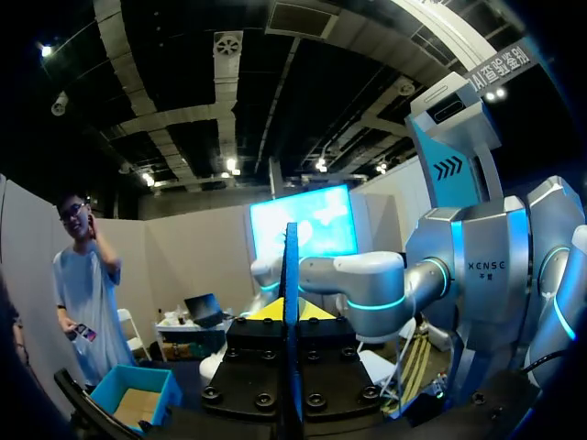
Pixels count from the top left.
> Along the viewing direction, how far away is the surface at x=404, y=220?
271 cm from the camera.
> Tell me how far into the scene the surface at x=176, y=273 sits, measured from the camera.
Its depth is about 216 cm.
> Quick one: depth of the surface at x=160, y=132?
It's about 435 cm away.
> Say which is nearer to the lens: the surface at x=386, y=240 or the surface at x=217, y=288.
It looks like the surface at x=217, y=288 is nearer.
